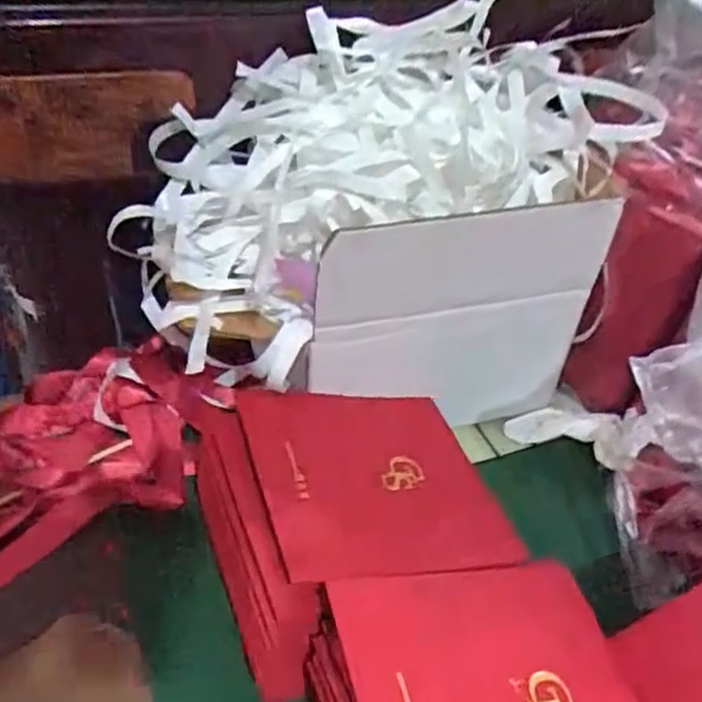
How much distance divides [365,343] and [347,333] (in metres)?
0.015

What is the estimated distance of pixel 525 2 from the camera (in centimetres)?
51.7

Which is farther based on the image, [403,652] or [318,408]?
[318,408]

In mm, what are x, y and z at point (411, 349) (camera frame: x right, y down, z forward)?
(38, -1, 463)

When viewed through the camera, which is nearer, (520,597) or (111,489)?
(520,597)

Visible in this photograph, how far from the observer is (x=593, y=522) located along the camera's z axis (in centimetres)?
48.8

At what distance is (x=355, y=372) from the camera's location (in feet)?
1.523

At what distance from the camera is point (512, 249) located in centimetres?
42.5

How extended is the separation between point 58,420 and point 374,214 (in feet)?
0.850

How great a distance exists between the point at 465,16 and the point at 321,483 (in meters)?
0.274

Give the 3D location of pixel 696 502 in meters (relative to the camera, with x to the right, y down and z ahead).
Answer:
(0.215, 0.094, 0.446)

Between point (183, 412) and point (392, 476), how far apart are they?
166mm

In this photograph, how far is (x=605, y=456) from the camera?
0.499m

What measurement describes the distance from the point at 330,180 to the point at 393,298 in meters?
0.076

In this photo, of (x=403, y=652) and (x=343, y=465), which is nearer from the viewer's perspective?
(x=403, y=652)

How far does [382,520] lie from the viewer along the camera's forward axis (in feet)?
1.254

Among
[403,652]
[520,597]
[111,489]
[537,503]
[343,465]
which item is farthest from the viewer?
[537,503]

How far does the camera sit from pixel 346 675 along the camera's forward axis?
0.308 meters

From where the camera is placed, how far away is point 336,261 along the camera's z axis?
1.301 feet

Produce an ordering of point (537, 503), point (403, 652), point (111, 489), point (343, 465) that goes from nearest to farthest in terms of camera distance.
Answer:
1. point (403, 652)
2. point (343, 465)
3. point (111, 489)
4. point (537, 503)

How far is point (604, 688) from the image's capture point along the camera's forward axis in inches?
12.97

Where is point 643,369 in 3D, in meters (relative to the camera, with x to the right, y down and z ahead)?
(0.140, 0.009, 0.346)

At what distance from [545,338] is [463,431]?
94mm
